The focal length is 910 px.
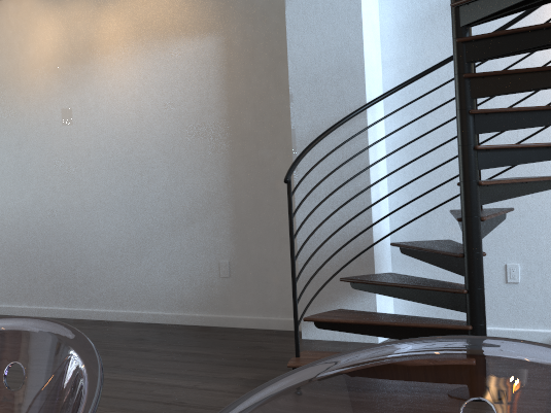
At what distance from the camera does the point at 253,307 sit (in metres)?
7.26

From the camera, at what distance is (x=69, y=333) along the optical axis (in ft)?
3.90

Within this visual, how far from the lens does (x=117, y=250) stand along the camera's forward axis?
26.0 ft

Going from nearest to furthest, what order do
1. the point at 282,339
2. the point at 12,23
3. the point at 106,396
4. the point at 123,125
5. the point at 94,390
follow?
1. the point at 94,390
2. the point at 106,396
3. the point at 282,339
4. the point at 123,125
5. the point at 12,23

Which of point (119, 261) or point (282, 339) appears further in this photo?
point (119, 261)

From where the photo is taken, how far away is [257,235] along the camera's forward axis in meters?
7.21

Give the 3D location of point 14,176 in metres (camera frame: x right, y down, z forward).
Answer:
(-2.46, -0.28, 8.48)

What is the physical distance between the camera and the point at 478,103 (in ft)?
20.6

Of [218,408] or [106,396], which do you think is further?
[106,396]

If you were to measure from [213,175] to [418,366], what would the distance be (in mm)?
6444

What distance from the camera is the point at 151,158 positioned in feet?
25.2

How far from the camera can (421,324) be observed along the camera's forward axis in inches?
195

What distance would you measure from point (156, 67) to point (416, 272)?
110 inches

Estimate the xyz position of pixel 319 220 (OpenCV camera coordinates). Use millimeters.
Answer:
(315, 103, 6597)

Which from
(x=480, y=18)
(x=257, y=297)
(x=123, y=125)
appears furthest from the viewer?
(x=123, y=125)

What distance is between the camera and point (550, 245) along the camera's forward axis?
6115 millimetres

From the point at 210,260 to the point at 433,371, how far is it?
651 centimetres

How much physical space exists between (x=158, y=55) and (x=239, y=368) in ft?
9.91

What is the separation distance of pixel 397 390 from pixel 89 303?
737 centimetres

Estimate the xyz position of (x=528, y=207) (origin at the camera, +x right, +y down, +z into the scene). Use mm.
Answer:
(1674, 5, 6168)

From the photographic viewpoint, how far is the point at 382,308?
21.3 ft

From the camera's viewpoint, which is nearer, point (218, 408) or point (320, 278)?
point (218, 408)

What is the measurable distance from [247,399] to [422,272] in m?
5.68
